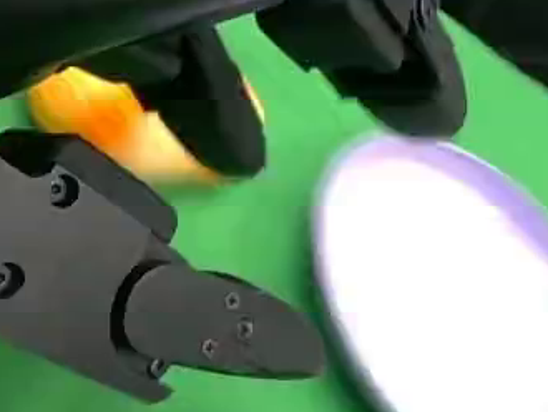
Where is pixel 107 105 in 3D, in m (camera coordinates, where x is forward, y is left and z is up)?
(0.258, 0.064, 0.039)

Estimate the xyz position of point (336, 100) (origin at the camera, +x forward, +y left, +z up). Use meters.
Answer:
(0.397, -0.038, 0.065)

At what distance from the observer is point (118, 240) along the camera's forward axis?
0.329 feet

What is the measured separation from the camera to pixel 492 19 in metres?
0.854

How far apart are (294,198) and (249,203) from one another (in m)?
0.028

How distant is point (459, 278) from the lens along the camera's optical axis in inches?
13.81

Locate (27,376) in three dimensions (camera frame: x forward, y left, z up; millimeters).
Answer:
(214, 76, -52)

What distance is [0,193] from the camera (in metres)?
0.086

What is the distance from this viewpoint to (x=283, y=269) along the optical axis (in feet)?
0.967

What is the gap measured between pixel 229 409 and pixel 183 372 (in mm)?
21

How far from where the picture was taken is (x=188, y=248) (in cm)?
27.5

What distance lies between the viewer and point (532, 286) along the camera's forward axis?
37.3 centimetres

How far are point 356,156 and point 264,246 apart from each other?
0.241ft

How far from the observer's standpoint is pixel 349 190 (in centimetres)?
33.4

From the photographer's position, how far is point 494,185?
0.382 m

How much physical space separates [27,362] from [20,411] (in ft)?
0.049
